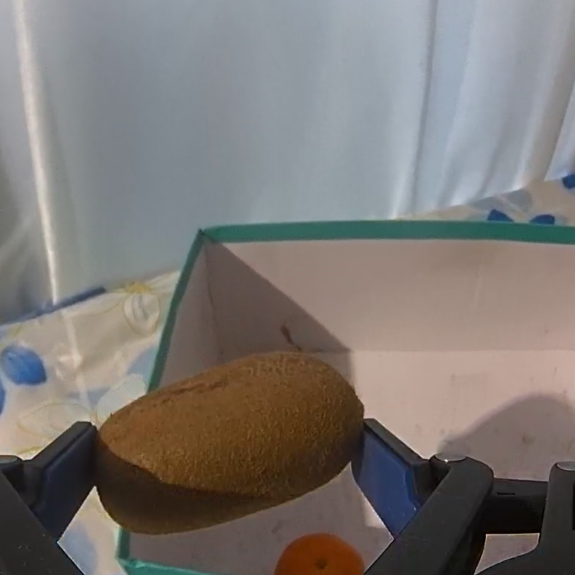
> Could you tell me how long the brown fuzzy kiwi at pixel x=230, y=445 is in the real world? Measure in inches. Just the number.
2.6
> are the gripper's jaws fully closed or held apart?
they're held apart, open around the thing between them.
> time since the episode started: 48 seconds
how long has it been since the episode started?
48 seconds
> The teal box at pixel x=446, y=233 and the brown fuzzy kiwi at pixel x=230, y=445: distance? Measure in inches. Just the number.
9.5
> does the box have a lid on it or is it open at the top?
it's open at the top.
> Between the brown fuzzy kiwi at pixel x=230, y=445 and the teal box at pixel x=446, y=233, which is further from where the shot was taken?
teal box
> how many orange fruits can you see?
just one
